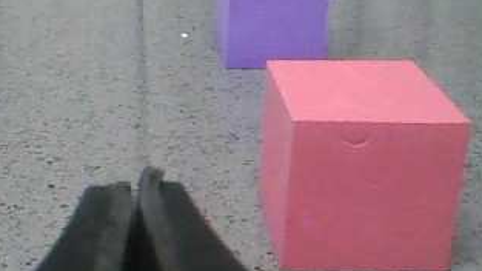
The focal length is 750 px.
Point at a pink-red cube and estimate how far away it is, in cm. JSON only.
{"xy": [365, 139], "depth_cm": 25.2}
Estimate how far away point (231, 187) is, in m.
0.328
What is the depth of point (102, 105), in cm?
41.1
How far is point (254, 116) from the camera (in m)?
0.397
